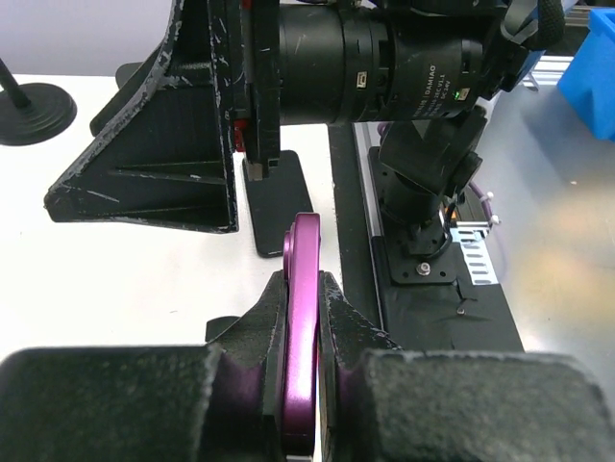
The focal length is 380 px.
How far is the spot at pixel (357, 319) from where the picture was taken?
1: 0.05 m 2: 0.10 m
2

How far is the spot at pixel (384, 111) from where the picture was taken?
1: 0.19 m 2: 0.10 m
1

How far is the spot at pixel (189, 64) from where the picture was taken?
1: 0.12 m 2: 0.06 m
1

How far is the spot at pixel (73, 180) from where the picture was taken?
1: 0.29 m 2: 0.15 m
2

How far is the spot at pixel (14, 216) from where the picture was taken?
1: 0.80 m 2: 0.41 m 3: 1.54 m 4: 2.99 m
2

